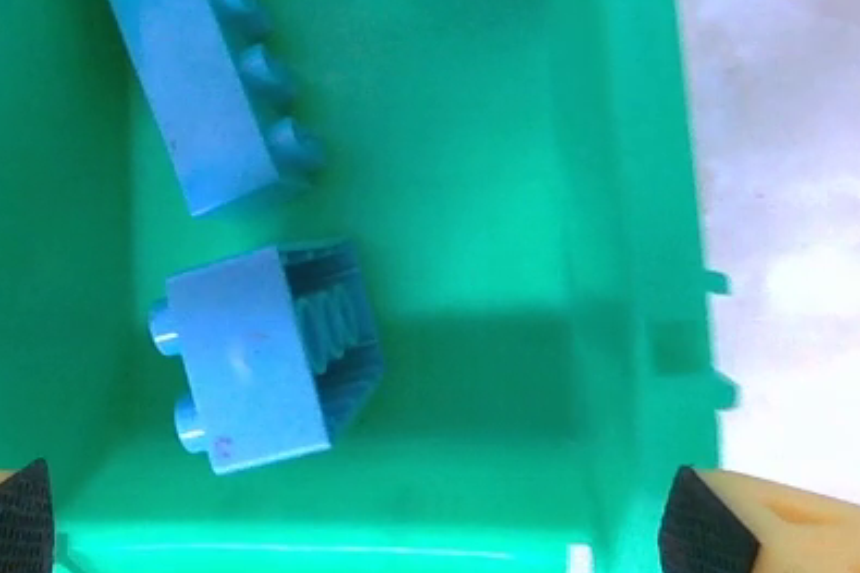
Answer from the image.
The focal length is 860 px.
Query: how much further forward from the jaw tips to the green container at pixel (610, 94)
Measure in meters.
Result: ~0.035m
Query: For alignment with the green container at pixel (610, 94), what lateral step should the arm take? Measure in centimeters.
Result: right by 3.3cm
